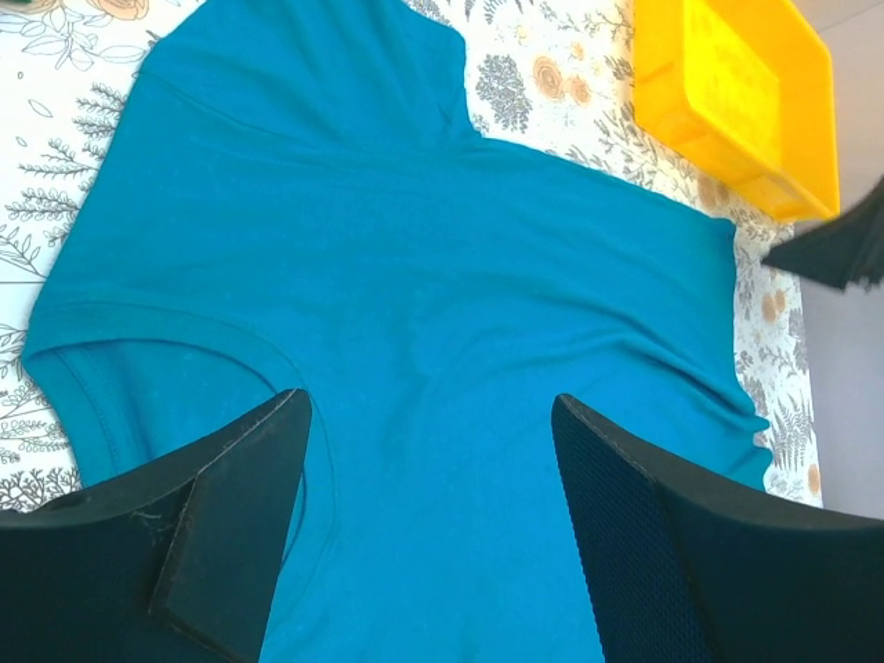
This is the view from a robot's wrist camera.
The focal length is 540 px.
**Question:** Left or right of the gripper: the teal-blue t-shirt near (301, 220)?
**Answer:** left

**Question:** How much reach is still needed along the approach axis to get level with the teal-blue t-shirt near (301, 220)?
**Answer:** 16.0 cm

